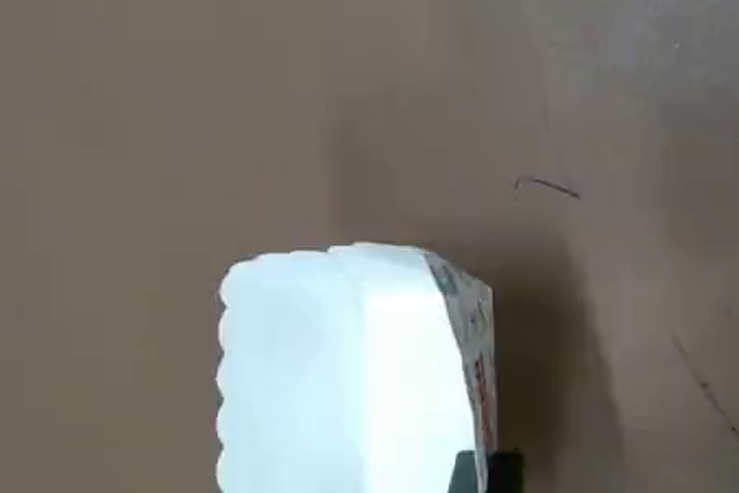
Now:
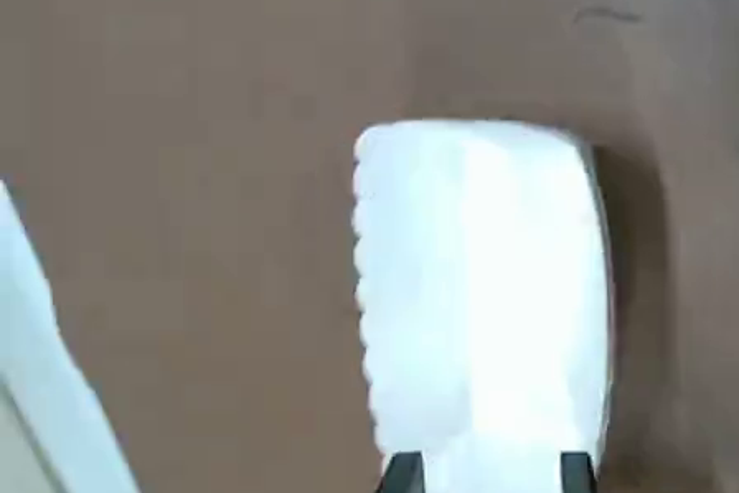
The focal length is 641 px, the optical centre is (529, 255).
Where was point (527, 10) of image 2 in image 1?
[462, 170]
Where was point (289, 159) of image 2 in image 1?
[201, 277]
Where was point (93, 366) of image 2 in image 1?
out of view
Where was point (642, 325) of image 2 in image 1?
out of view
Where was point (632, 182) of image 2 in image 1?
[558, 356]
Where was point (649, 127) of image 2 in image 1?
[578, 304]
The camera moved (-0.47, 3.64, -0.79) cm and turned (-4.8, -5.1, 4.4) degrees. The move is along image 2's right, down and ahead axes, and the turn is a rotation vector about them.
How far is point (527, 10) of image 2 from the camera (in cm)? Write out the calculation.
Same point in image 1: (462, 170)
Lens distortion: small
Without the rotation = (462, 170) rotated by (4.8, 5.1, -4.4) degrees = (510, 119)
Disparity in y = 119 - 10 = 109 px
Pixels from centre = 119 - 255 = -136 px
Depth = (focal length * move down - pixels from centre * move ahead) / disparity = (641 * 3.64 - (-136) * (-0.79)) / 109 = (2333.24 - 107.44) / 109 = 2225.8 / 109 = 20.4 cm
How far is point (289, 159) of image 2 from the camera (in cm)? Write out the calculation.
Same point in image 1: (201, 277)
Lens distortion: small
Without the rotation = (201, 277) rotated by (4.8, 5.1, -4.4) degrees = (271, 245)
Disparity in y = 245 - 159 = 86 px
Pixels from centre = 245 - 255 = -10 px
Depth = (focal length * move down - pixels from centre * move ahead) / disparity = (641 * 3.64 - (-10) * (-0.79)) / 86 = (2333.24 - 7.9) / 86 = 2325.34 / 86 = 27.0 cm
